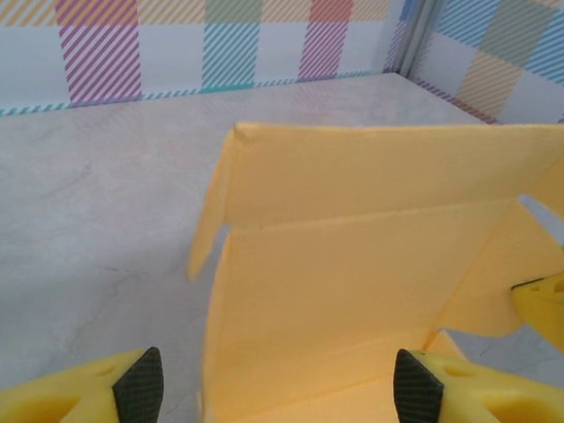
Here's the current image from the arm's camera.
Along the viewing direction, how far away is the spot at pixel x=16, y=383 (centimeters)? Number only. 21.8
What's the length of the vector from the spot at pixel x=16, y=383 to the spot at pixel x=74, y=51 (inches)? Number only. 14.8
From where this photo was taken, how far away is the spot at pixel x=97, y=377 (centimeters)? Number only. 7.3
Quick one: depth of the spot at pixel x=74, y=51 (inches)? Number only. 18.0
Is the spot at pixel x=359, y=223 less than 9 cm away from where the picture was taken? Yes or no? No.
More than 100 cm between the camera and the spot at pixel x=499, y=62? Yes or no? No.
